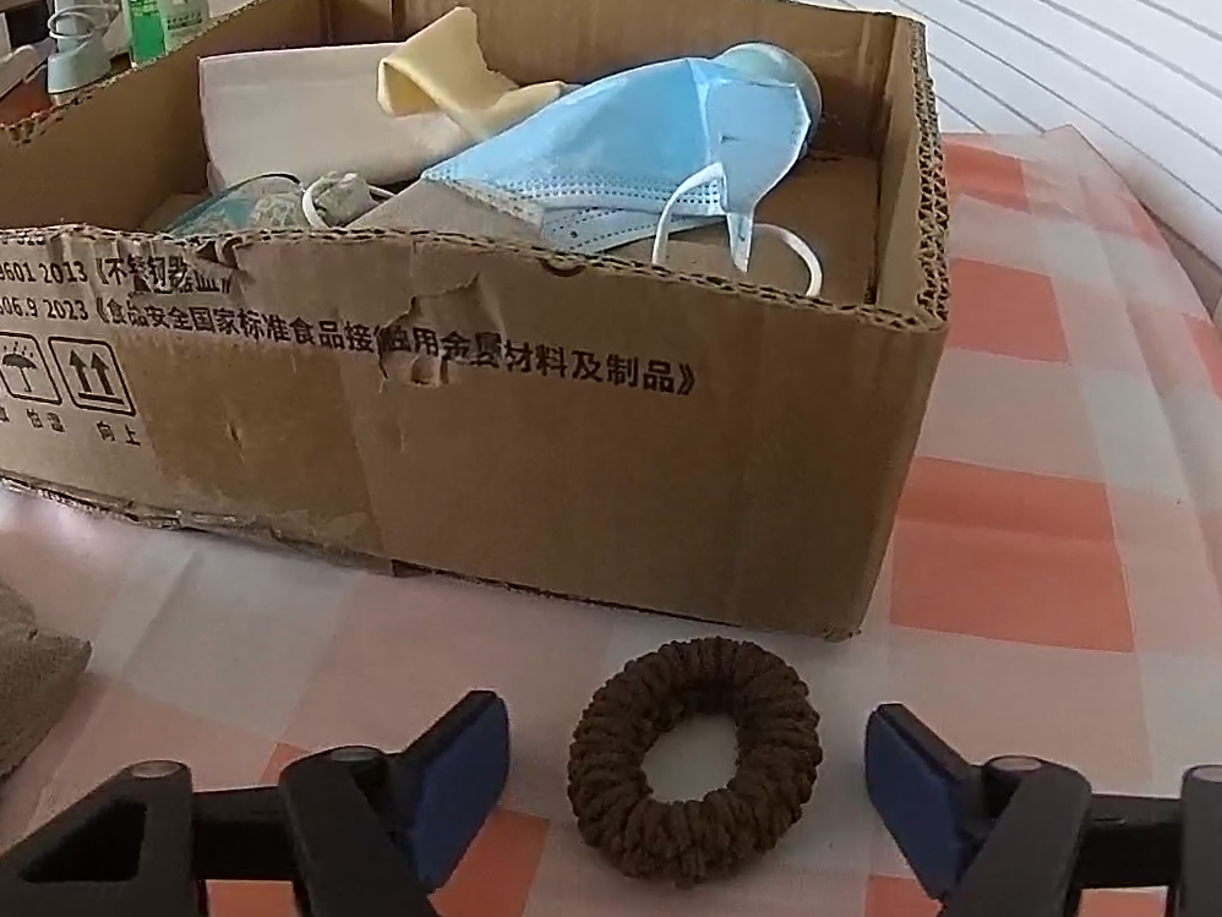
Question: Would `dist(the blue face mask) < dist(the brown knitted scrunchie)` evaluate to true, with dist measured from the camera?
Answer: No.

Question: Suppose a lens blur is added that grows stronger with distance from the camera. Which of the blue face mask or the brown knitted scrunchie would be less blurred?
Answer: The brown knitted scrunchie.

